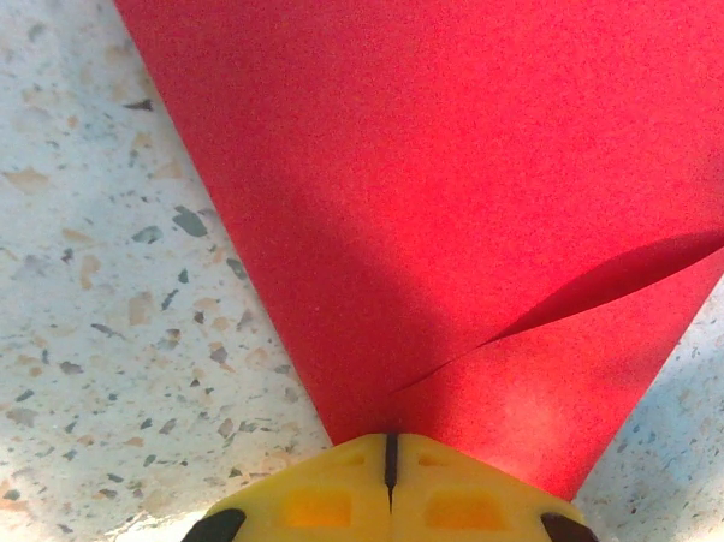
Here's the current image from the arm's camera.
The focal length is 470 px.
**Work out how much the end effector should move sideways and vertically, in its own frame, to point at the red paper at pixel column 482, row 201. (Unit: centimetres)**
right by 1.5cm and up by 4.9cm

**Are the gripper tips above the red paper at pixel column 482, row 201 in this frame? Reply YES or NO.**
NO

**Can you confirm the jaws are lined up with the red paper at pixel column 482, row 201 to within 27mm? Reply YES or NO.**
NO

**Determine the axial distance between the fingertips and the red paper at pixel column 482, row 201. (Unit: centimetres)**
1.2cm

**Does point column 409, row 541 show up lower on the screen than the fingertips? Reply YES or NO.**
YES

